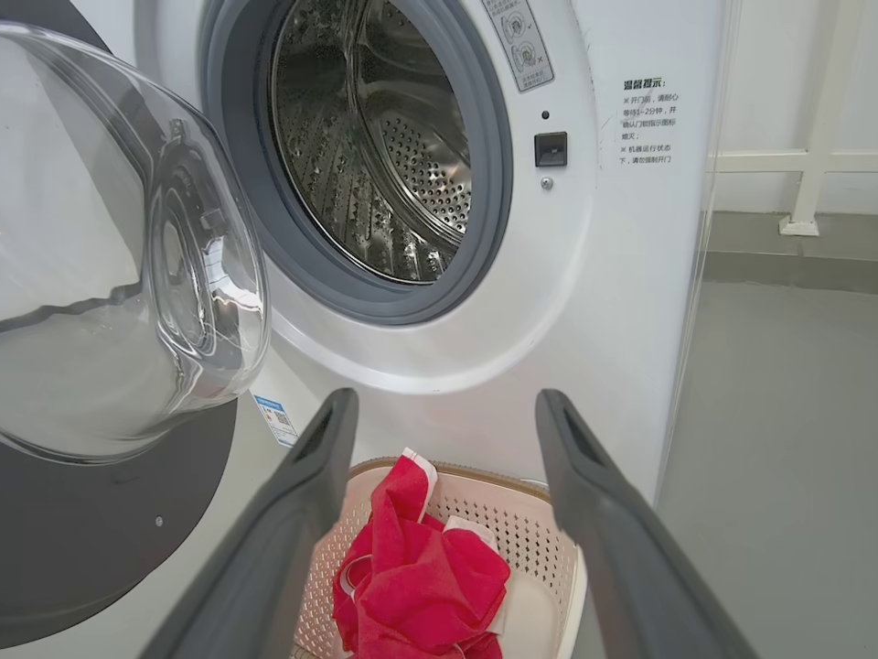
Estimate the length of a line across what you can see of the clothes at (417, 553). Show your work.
Physical span ≈ 19.1 cm
Edge pixels: (346, 553), (498, 553)
Apparent span = 498 − 346 = 152 px
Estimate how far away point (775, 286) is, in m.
1.02
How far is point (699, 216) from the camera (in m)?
0.29
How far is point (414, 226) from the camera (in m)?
0.84
